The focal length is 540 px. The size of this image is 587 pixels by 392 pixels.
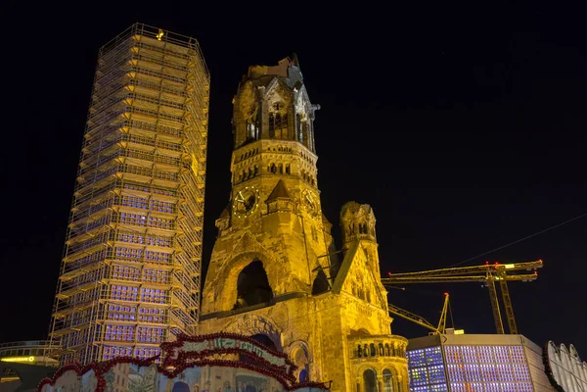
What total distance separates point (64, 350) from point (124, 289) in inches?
233

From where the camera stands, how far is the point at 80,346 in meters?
39.1

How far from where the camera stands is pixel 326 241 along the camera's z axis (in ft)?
185

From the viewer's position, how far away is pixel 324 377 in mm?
43000

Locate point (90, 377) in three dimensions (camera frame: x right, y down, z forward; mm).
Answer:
(-9914, 8863, 26500)

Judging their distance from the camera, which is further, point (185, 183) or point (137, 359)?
point (185, 183)

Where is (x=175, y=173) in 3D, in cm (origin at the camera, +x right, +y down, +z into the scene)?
(-1044, -195, 4806)

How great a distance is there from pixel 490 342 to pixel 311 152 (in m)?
37.2

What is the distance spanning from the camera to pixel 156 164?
154ft

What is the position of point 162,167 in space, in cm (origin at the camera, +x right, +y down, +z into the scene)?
(-1135, -251, 4716)

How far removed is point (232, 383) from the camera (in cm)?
2859

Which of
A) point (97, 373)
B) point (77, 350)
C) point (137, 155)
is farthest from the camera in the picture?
point (137, 155)

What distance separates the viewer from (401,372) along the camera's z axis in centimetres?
4328

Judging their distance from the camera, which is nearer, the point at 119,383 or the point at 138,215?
the point at 119,383

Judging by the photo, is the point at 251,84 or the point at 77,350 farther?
the point at 251,84

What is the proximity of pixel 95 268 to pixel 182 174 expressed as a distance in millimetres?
10989

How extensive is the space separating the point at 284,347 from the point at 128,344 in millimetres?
12701

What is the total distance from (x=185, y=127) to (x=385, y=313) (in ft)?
84.9

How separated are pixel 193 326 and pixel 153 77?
23049 mm

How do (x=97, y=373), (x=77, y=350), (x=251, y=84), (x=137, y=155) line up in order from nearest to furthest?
(x=97, y=373), (x=77, y=350), (x=137, y=155), (x=251, y=84)

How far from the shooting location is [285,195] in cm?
5291

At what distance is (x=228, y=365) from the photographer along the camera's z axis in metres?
28.7

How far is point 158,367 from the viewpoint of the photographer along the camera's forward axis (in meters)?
27.0
